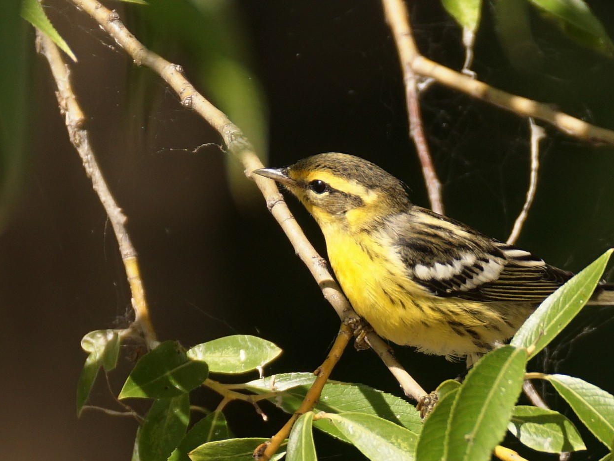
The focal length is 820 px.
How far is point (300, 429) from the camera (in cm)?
16.0
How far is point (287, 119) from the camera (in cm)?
31.8
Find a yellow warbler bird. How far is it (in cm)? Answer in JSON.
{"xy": [426, 260], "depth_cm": 24.2}
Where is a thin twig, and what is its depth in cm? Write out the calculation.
Location: (97, 180)
Opposite edges: (37, 30), (156, 345)
Span in the image = sqrt((156 - 37)**2 + (345 - 30)**2) = 337 px
Physical span ~ 8.8 cm
Distance from the camera = focal length * physical span / span in the image = 820 * 8.8 / 337 = 21.4 cm
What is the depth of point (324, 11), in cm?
34.6
